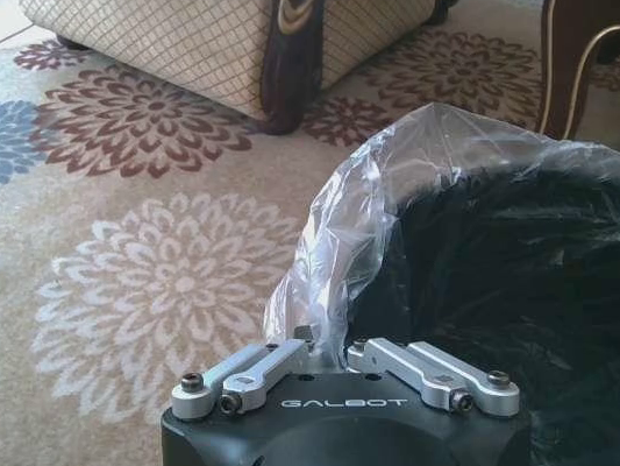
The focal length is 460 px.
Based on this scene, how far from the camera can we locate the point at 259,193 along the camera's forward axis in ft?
2.873

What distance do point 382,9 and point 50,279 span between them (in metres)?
0.954

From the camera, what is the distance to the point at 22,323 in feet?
2.159

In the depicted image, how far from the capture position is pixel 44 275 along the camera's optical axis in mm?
722

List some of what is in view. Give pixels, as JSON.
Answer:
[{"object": "crinkly plastic liner", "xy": [397, 211]}]

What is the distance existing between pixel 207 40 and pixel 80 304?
558 millimetres

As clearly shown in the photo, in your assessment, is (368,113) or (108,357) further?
(368,113)

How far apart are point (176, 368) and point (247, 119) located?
2.076 ft

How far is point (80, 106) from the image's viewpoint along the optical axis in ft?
3.570

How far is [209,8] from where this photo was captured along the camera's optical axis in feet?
2.857

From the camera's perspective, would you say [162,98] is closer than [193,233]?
No

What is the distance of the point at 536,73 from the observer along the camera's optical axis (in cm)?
125.9

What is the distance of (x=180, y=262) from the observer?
749 mm

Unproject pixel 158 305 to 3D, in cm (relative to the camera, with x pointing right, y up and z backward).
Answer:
(-22.8, -10.9, -68.6)

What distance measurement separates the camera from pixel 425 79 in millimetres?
1221

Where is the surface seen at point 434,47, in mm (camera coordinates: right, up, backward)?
(373, 557, -1367)

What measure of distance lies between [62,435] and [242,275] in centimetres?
31.9

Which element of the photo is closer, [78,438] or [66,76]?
[78,438]
